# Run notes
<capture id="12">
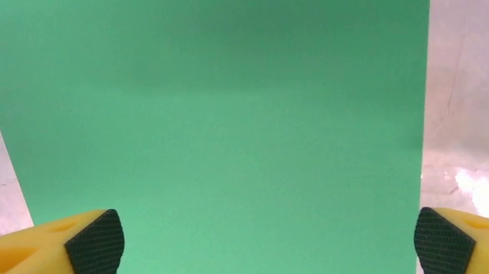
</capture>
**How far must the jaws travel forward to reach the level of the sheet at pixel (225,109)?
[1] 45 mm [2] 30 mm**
1

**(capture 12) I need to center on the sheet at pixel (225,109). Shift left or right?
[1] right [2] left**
2

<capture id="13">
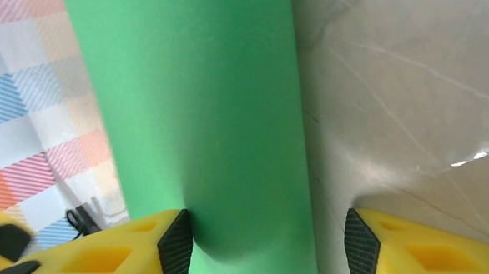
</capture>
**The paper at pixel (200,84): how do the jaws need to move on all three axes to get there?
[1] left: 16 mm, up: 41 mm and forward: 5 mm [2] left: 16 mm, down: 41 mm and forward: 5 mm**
1

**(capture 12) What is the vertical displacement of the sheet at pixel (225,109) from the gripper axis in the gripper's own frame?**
up: 14 mm

